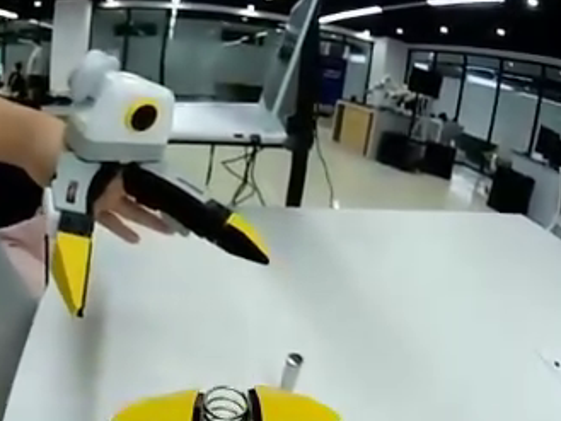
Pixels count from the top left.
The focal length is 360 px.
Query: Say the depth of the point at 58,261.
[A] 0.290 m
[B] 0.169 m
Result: B
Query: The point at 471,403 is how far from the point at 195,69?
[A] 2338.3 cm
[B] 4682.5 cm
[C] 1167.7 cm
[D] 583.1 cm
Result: D
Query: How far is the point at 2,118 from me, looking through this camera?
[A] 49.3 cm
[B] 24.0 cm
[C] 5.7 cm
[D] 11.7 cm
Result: B
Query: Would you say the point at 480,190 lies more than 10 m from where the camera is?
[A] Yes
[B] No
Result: B
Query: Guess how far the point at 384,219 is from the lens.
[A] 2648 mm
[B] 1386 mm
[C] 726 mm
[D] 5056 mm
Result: C
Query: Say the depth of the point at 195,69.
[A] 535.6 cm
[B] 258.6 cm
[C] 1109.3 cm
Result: A
